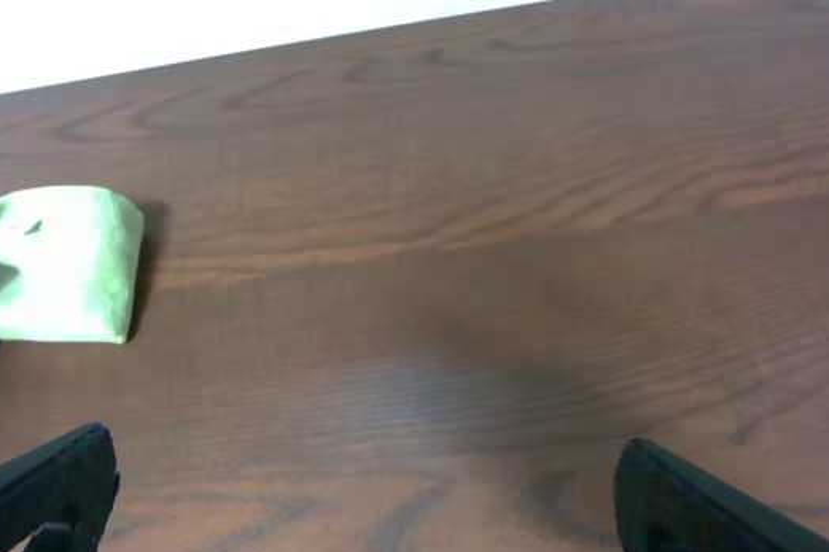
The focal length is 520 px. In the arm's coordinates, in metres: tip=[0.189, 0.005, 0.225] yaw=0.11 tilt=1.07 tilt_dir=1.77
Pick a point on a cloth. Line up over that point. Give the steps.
Cloth: pixel (58, 231)
Where the gripper would land: below the image
Error right in the image ≈ -0.269 m
Error up in the image ≈ 0.240 m
Image right, in the arm's axes = (cos(yaw), sin(yaw)) = (cos(0.11), sin(0.11)) = (0.994, 0.110)
Image up, in the arm's axes = (-sin(yaw), cos(yaw)) = (-0.110, 0.994)
Move = error right · image right + error up · image up = -0.269 · (0.994, 0.110) + 0.240 · (-0.110, 0.994) = (-0.294, 0.209) m
Goal = tip + move = (0.189, 0.005) + (-0.294, 0.209) = (-0.105, 0.214) m
Length of the move = √((-0.294)² + 0.209²) = 0.361 m
Lined up already (within 0.02 m)? 0.361 ≥ 0.02, so no
